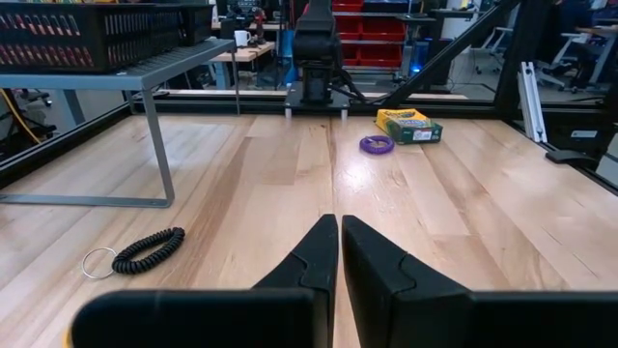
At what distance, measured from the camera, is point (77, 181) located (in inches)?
15.10

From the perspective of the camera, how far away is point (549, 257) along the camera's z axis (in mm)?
272

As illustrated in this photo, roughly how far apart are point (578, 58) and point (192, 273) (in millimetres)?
4867

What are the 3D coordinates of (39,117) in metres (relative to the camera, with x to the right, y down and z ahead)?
(-2.161, -0.470, 2.453)

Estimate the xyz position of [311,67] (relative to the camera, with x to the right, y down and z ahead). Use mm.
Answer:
(0, -199, 567)

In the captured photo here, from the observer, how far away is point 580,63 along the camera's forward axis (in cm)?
360.3

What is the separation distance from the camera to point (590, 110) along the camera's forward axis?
1.938 feet

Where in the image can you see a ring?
(145, 252)

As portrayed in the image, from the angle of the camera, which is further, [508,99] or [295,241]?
[508,99]

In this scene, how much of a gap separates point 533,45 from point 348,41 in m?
3.549

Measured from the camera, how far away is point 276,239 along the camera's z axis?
29.2 centimetres

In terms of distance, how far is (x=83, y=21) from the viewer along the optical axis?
243 millimetres

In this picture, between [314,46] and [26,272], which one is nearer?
[26,272]

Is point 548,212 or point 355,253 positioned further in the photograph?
point 548,212

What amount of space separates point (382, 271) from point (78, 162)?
494 mm

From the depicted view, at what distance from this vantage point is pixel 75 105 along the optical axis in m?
2.300

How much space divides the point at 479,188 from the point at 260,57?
7.816ft

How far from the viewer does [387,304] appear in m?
0.061
